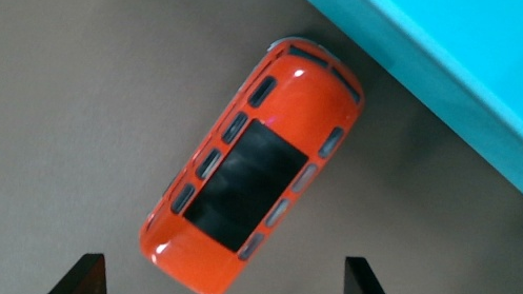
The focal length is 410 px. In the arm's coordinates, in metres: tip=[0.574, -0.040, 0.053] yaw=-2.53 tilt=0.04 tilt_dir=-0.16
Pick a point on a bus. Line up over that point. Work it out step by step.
Bus: pixel (250, 167)
Going straight down, the gripper lands at: (228, 266)
Gap right in the picture ≈ 0.011 m
Gap up in the picture ≈ 0.041 m
Picture right, in the arm's axes = (cos(yaw), sin(yaw)) = (cos(-2.53), sin(-2.53)) = (-0.819, -0.574)
Picture up, in the arm's axes = (-sin(yaw), cos(yaw)) = (0.574, -0.819)
Move = gap right × picture right + gap up × picture up = 0.011 × (-0.819, -0.574) + 0.041 × (0.574, -0.819) = (0.015, -0.040) m
Goal = tip + move = (0.574, -0.040) + (0.015, -0.040) = (0.589, -0.080) m
Distance to move = √(0.015² + (-0.040)²) = 0.043 m
Lined up before the move (within 0.02 m)? 0.043 ≥ 0.02, so no
